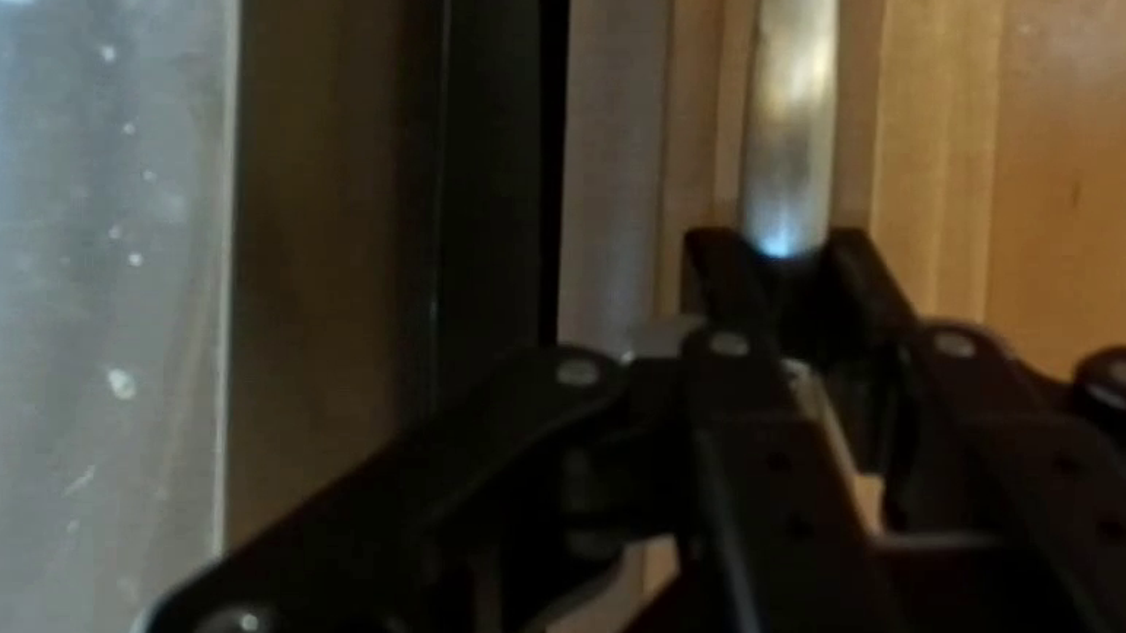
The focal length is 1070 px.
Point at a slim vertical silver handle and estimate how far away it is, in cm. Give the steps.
Pixel: (788, 152)
Opposite edges: (758, 11), (839, 19)
Apparent span = sqrt((839 - 758)^2 + (19 - 11)^2) = 81 px
Physical span: about 1.3 cm
Depth = focal length * physical span / apparent span = 1070 * 1.3 / 81 = 17.2 cm
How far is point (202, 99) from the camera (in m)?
0.147
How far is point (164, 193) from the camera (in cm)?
14.8
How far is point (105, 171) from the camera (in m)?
0.149
